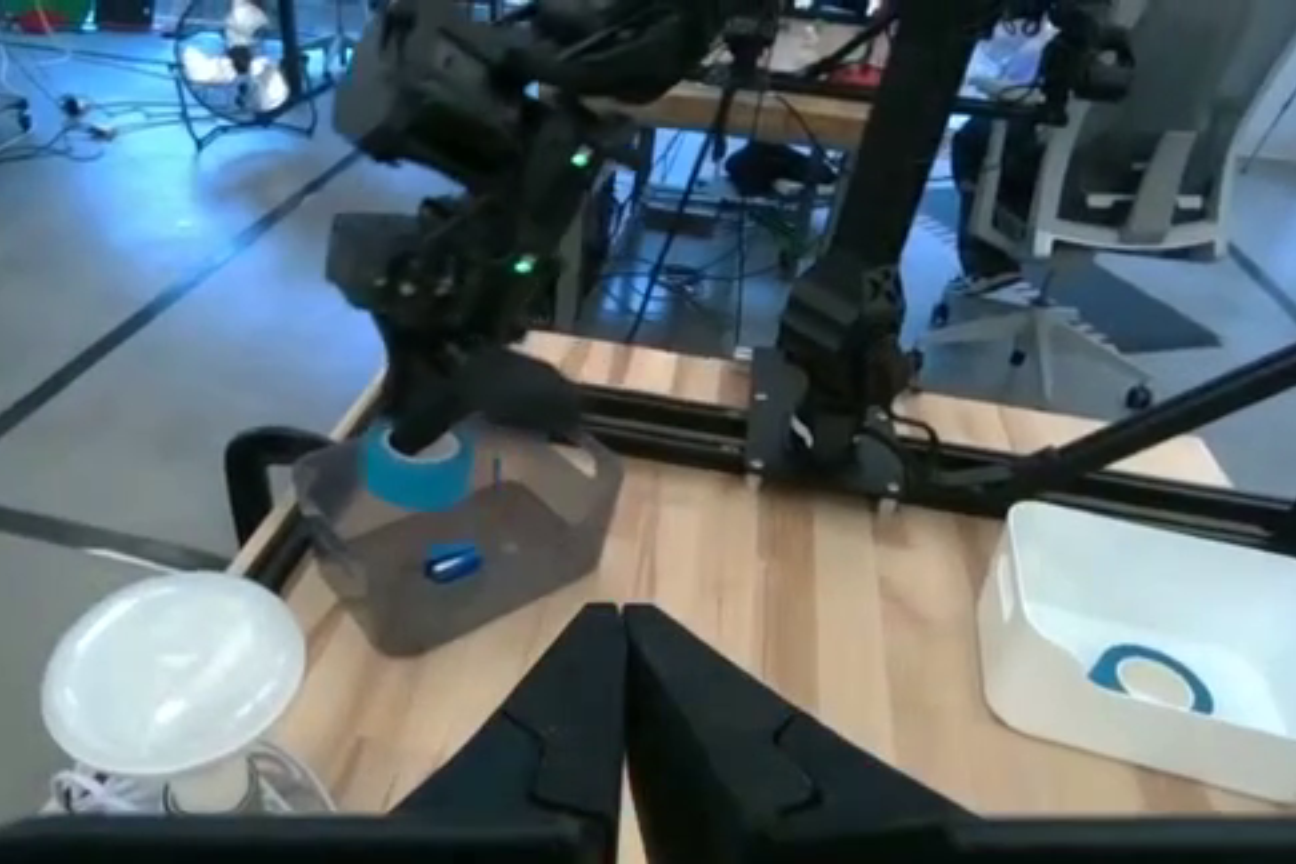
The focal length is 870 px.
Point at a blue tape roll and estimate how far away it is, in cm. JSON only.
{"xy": [422, 481], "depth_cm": 50.6}
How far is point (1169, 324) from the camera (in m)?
2.85
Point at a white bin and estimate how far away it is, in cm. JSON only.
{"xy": [1121, 601], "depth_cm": 56.8}
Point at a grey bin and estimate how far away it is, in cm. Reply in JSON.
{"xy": [534, 508], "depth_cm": 66.5}
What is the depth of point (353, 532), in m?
0.63
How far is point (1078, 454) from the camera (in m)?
0.65
